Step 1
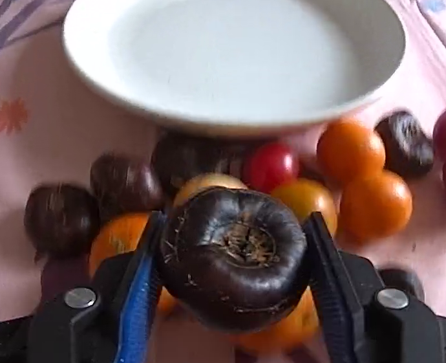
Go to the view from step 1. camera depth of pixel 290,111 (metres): 0.243
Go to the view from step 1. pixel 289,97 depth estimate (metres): 0.253
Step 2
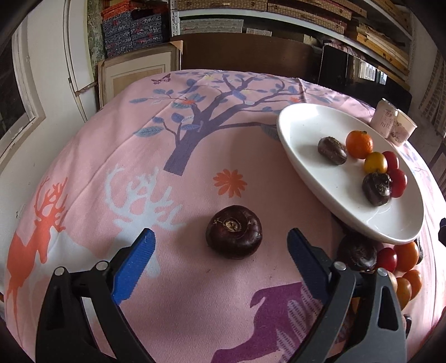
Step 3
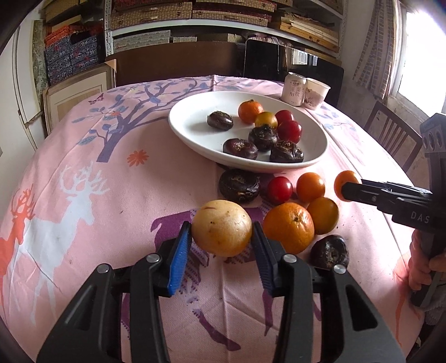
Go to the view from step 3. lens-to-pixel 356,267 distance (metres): 0.124
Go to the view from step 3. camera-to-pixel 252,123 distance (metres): 0.278
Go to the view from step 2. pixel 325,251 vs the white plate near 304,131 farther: white plate near 304,131
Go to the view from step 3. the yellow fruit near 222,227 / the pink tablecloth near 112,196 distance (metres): 0.143
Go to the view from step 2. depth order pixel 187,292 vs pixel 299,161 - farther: pixel 299,161
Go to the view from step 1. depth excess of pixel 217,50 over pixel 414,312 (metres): 0.211
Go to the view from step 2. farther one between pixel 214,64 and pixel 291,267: pixel 214,64
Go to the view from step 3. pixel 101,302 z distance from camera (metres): 0.042
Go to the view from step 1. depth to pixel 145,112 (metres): 0.202
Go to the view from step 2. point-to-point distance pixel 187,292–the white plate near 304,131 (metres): 0.237
